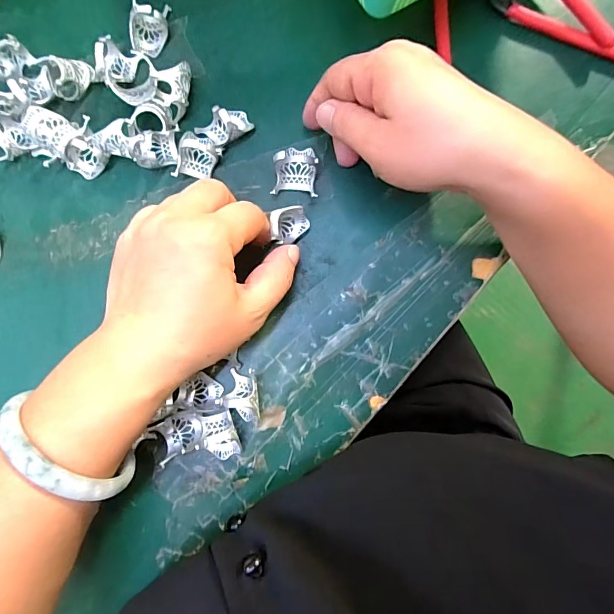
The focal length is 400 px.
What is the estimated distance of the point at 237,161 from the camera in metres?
0.267

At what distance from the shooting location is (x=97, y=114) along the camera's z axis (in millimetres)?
271

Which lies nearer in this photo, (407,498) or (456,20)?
(407,498)

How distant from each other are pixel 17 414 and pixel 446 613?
18.9 centimetres

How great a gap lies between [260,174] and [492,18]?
186mm

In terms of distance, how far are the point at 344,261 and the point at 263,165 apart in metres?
0.085

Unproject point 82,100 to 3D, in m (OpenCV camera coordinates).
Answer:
(-0.155, -0.142, 0.269)

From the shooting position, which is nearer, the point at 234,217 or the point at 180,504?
the point at 234,217

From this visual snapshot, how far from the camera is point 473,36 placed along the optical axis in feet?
0.891

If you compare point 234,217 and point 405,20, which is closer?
point 234,217

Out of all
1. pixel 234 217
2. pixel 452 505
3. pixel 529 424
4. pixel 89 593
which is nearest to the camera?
pixel 452 505

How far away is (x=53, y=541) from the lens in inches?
6.76

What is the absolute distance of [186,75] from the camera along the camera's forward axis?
0.837 feet

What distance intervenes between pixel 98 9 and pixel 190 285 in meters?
0.237

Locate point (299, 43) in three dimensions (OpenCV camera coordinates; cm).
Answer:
(-0.5, -17.9, 27.1)

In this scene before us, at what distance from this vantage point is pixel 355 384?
0.856 ft

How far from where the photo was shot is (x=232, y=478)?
0.841ft

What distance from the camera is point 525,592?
0.133m

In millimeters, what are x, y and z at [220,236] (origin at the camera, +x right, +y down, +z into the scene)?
(-42, -34, 191)

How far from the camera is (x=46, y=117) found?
0.244 metres

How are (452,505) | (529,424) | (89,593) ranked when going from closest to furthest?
(452,505), (89,593), (529,424)

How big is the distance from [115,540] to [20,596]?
0.311 ft

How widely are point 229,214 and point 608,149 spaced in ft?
3.664
